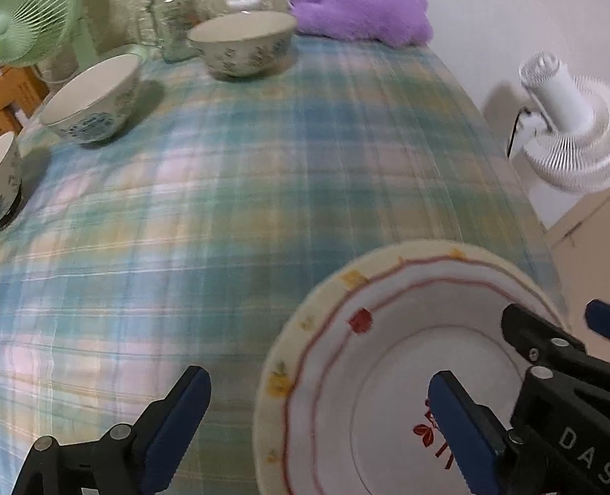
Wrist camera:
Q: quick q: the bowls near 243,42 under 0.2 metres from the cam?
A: Nope.
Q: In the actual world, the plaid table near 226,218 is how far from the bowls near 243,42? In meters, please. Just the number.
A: 0.186
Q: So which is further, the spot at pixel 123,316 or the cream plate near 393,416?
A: spot at pixel 123,316
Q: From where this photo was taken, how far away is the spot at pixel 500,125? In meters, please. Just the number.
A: 0.627
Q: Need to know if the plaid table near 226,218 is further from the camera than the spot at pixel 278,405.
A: Yep.
